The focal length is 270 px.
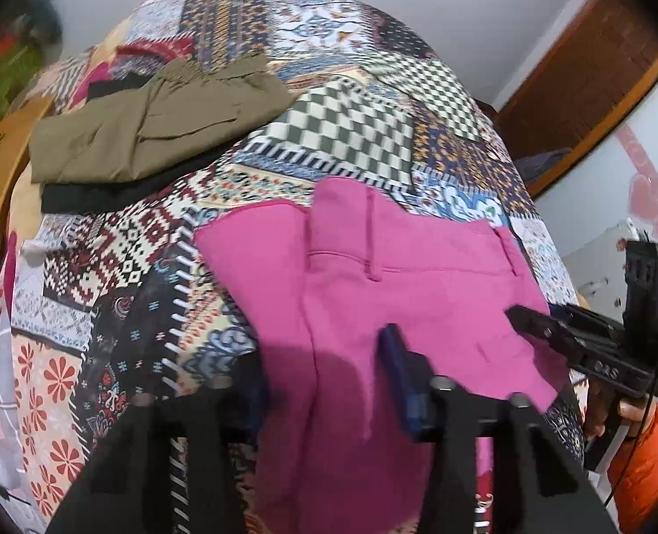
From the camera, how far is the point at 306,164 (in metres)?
0.210

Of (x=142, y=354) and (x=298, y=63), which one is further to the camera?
(x=298, y=63)

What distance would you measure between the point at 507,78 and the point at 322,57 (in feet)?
7.235

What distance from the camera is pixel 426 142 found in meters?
0.293

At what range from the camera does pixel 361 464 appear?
85mm

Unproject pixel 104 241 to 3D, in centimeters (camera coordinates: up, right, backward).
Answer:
(2.3, -20.9, -18.7)

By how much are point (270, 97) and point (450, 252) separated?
9.64 inches

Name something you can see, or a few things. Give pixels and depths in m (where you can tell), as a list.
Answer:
- olive garment (154, 126): 0.228 m
- wooden door (572, 90)
- patchwork bedspread (339, 130): 0.220 m

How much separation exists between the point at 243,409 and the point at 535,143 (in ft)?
7.410

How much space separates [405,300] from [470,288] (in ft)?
0.196

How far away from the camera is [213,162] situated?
0.718 ft

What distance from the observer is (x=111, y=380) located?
0.387 feet

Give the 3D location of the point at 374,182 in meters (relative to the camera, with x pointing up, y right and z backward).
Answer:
(0.082, 0.044, -0.253)

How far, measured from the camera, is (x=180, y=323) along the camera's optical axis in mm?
131

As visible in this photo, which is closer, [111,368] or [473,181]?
[111,368]

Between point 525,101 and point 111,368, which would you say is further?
point 525,101

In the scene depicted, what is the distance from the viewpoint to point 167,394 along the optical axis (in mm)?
109

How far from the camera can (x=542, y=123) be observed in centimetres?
130.4
